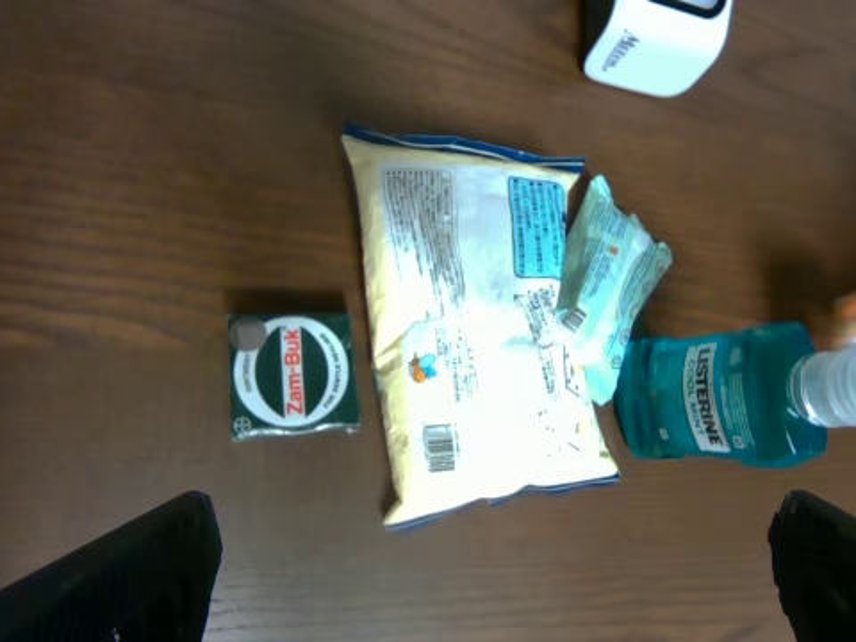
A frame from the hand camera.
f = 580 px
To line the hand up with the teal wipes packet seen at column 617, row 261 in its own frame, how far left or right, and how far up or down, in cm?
7.9 to the right, then 5.3 down
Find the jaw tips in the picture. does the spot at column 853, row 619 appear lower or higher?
lower
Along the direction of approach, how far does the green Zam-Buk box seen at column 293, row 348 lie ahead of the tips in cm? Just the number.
18.6
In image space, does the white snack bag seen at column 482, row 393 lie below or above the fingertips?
above
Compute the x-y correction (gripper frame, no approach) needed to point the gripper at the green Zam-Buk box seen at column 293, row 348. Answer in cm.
9.9 to the left, then 6.9 down
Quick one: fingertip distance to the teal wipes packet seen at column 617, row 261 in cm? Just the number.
28.6
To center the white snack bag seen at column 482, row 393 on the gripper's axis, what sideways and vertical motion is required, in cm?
0.4 to the left, then 9.7 down
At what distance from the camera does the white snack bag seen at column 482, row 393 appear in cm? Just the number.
30.6
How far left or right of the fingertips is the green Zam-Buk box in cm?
9.9 to the left
